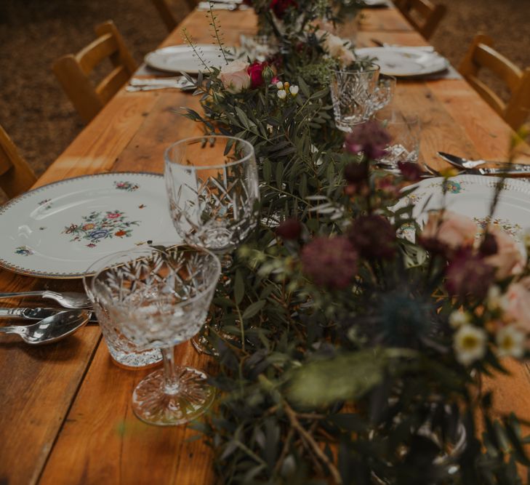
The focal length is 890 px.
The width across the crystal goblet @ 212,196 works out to 6.7 cm.
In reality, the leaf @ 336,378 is 2.6 cm wide.
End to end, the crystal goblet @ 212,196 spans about 16.2 cm.
